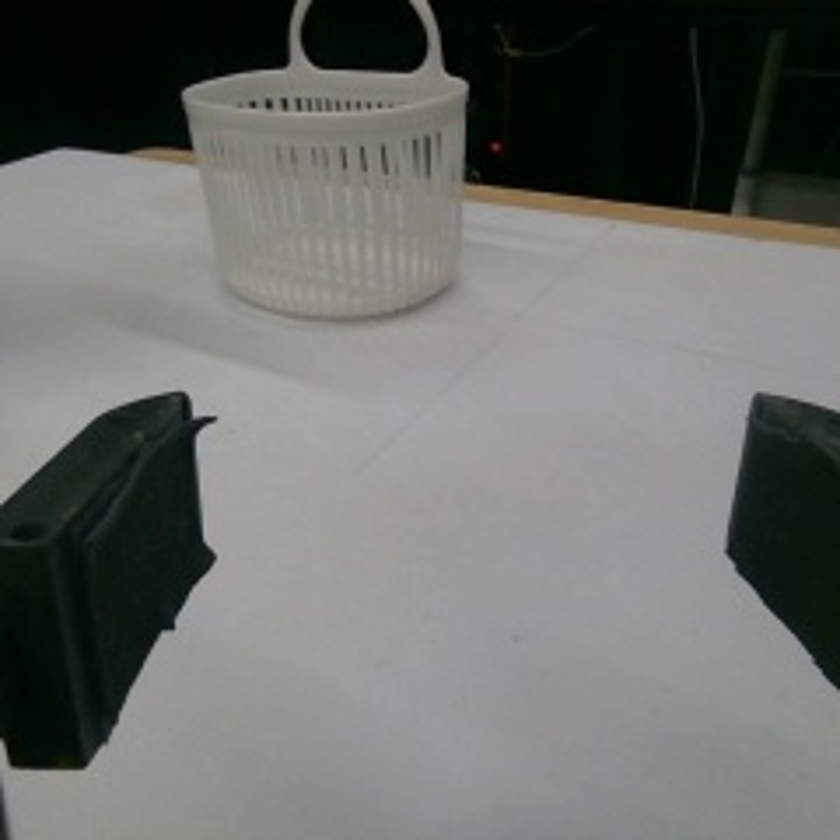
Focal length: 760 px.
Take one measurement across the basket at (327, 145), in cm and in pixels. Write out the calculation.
Physical size ≈ 12.0 cm
Opposite edges: (197, 159), (463, 159)
Size in pixels = 463 − 197 = 266 px
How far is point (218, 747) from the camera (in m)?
0.17
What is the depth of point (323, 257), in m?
0.33
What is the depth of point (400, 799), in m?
0.16
